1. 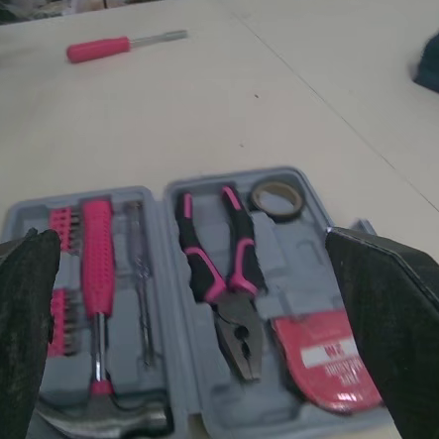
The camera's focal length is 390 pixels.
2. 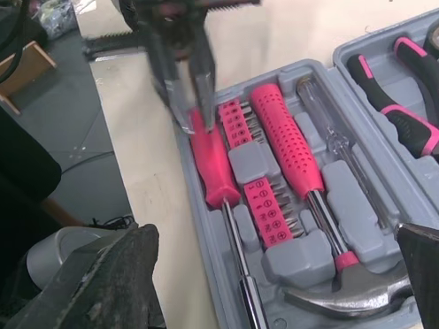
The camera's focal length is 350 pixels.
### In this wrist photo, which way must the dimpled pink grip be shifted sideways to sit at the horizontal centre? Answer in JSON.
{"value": "left"}

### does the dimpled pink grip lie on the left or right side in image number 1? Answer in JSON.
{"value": "left"}

